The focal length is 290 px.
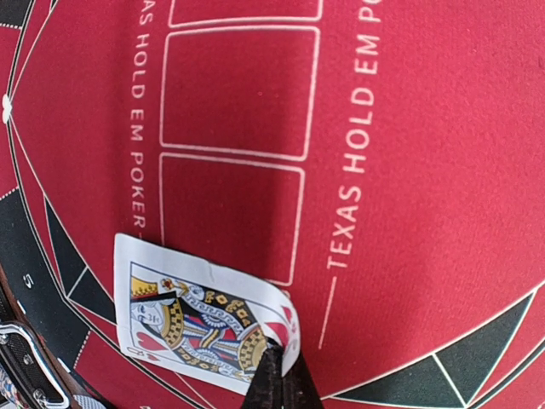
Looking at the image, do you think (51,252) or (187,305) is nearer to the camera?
(187,305)

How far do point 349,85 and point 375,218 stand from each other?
3.4 cm

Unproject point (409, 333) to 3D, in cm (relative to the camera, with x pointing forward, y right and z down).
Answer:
(7.9, 4.0, 3.8)

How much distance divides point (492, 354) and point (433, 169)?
0.232 ft

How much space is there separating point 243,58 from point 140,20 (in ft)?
0.14

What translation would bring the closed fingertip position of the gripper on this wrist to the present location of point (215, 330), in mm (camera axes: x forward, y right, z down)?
(1, -24, -11)

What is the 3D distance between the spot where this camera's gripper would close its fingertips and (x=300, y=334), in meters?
0.01

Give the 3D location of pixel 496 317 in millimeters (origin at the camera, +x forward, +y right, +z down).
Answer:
(70, 69, 33)

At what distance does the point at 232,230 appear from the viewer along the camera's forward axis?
3.27 inches

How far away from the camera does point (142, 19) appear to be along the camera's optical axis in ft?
0.23

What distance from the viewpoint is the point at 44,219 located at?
11.0 centimetres

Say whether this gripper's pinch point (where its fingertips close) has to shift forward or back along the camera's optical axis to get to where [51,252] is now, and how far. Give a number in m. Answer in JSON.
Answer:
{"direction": "forward", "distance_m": 0.022}

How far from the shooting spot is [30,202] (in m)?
0.11

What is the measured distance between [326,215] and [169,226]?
0.165ft

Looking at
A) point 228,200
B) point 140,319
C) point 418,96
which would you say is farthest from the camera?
point 140,319

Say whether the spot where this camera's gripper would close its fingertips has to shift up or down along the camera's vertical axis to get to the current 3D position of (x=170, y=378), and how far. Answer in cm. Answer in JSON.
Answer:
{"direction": "down", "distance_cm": 2.8}

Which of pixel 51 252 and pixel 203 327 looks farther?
pixel 51 252

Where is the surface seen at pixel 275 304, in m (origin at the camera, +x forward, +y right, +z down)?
(0.086, -0.002, 0.028)

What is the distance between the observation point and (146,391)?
128mm

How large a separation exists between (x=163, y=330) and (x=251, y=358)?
37 mm

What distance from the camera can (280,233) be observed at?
7.9 cm

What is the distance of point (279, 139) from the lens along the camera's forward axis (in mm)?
72

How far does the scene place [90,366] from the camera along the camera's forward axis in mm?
142

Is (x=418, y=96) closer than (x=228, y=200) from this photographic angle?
Yes

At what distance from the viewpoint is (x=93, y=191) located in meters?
0.09

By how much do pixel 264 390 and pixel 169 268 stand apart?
51 mm

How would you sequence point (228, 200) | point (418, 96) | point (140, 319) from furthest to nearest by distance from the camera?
point (140, 319)
point (228, 200)
point (418, 96)
